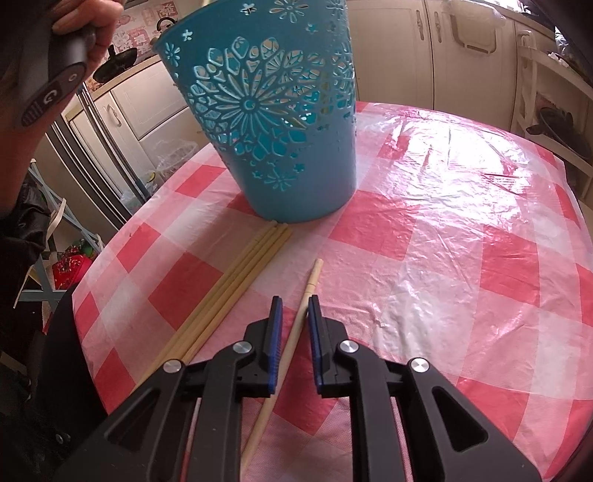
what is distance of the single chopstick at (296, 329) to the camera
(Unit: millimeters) 121 mm
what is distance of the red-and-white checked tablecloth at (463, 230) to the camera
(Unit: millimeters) 132 mm
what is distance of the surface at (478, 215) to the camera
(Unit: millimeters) 135 mm
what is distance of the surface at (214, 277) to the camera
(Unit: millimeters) 158 mm
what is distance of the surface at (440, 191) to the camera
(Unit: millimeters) 160 mm
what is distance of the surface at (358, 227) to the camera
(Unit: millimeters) 157 mm
